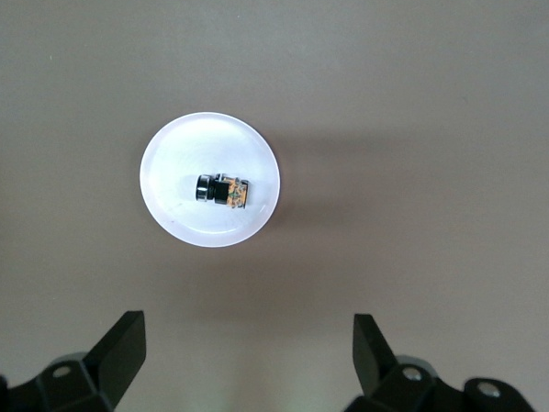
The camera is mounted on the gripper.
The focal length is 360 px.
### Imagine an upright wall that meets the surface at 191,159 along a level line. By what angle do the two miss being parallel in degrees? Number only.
88

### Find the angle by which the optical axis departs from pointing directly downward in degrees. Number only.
17

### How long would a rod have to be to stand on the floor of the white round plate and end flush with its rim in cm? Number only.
1.4

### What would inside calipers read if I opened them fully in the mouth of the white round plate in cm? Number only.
17.6

